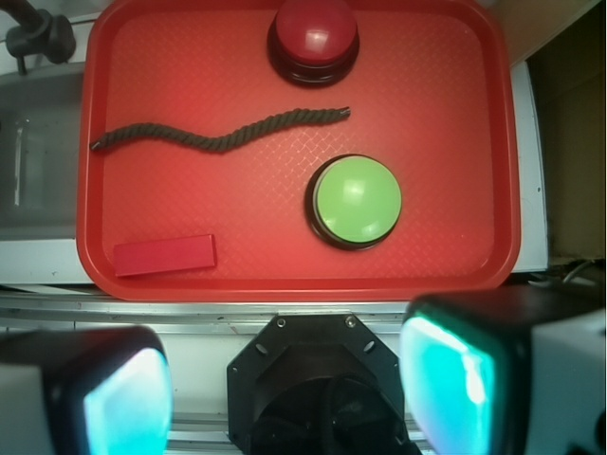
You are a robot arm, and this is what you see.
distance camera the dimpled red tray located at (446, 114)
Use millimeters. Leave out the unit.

295

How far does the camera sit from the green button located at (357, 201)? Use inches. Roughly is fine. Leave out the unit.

10

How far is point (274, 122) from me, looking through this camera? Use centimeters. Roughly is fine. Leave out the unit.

28

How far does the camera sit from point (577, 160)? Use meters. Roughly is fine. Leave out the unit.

0.27

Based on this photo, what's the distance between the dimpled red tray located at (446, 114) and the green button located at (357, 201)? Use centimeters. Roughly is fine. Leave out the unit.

14

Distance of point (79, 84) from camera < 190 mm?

no

